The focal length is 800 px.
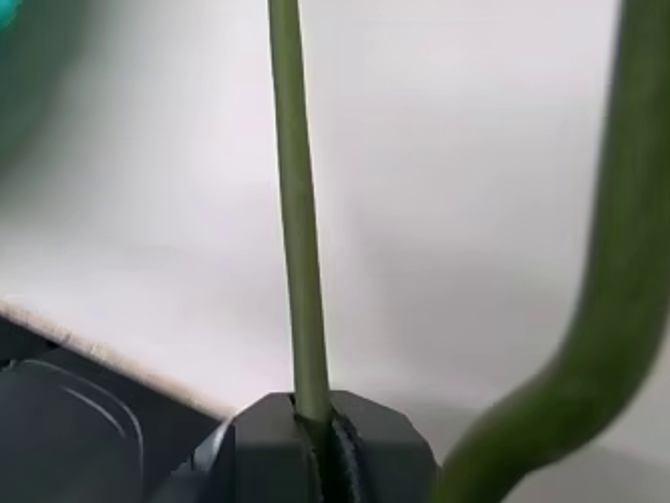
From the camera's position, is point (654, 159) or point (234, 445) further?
point (234, 445)

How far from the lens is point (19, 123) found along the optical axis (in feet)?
0.442

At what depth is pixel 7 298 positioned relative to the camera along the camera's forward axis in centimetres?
13.4

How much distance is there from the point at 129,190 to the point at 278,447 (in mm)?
69

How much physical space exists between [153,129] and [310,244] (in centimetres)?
5.0

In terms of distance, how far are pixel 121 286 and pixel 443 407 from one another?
0.056 m

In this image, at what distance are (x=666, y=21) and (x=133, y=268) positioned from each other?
0.319 feet

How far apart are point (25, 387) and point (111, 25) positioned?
0.256 meters

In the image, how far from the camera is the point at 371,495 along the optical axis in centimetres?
6.9

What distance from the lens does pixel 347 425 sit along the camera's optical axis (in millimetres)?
82

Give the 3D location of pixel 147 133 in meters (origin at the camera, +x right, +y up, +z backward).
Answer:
(-0.031, 0.019, -0.131)

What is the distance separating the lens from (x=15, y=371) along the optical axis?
35.7cm

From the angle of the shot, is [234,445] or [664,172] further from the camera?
[234,445]

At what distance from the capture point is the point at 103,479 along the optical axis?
13.20 inches

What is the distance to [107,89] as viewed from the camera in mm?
133

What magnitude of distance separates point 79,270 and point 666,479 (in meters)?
0.094

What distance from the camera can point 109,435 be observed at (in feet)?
1.135

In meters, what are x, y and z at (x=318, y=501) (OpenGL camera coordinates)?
(-0.001, -0.022, -0.069)

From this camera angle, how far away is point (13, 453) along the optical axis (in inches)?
12.04

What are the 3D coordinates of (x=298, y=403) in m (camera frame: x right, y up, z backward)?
(-0.004, -0.017, -0.091)
